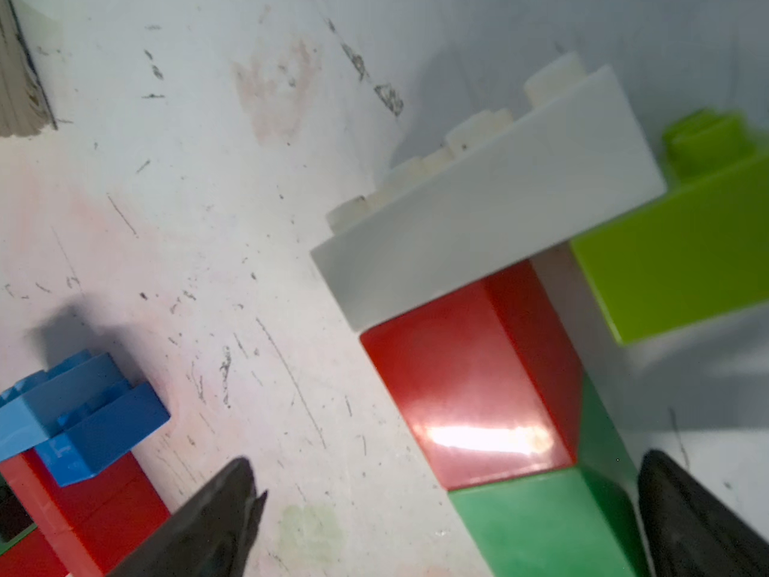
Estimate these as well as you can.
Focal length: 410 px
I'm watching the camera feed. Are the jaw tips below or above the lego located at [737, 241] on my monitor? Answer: Below.
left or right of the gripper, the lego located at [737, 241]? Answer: Right.
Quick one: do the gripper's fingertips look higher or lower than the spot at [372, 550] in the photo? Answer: Higher.
